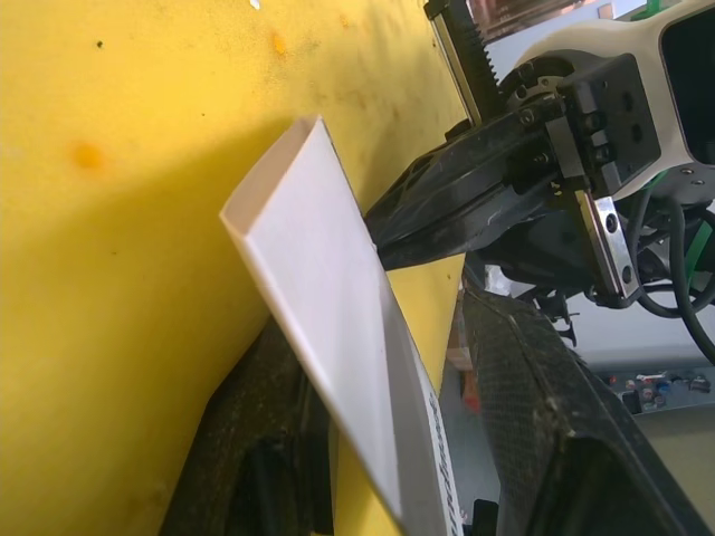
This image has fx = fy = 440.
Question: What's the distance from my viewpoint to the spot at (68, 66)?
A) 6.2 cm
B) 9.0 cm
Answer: A)

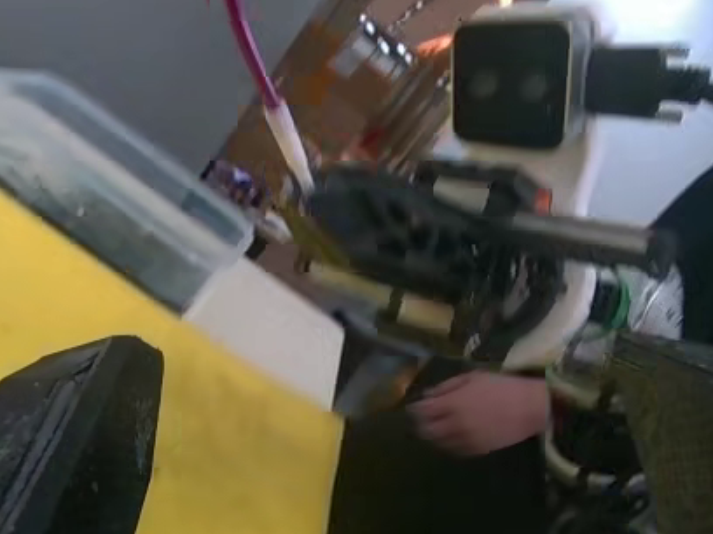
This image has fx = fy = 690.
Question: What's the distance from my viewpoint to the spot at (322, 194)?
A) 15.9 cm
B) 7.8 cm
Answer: A)

